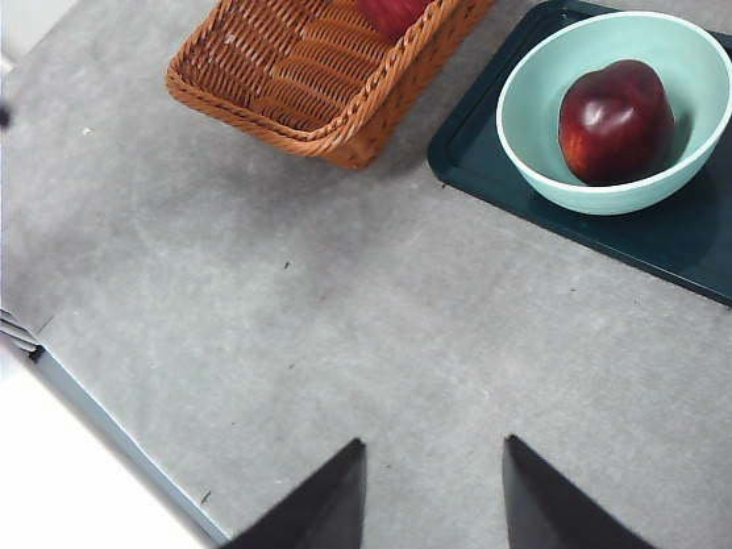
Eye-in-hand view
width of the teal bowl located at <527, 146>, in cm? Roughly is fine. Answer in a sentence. The span of the teal bowl located at <527, 146> from edge to edge is 12cm.
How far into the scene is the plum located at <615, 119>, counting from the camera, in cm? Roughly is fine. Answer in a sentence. Along the camera's viewing axis, the plum located at <615, 119> is 31cm out.
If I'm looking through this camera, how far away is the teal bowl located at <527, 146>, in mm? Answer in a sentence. From where the picture was taken, the teal bowl located at <527, 146> is about 344mm away.
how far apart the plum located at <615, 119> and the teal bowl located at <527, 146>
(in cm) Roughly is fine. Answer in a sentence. Measured in 3D, the distance from the plum located at <615, 119> to the teal bowl located at <527, 146> is 5cm.
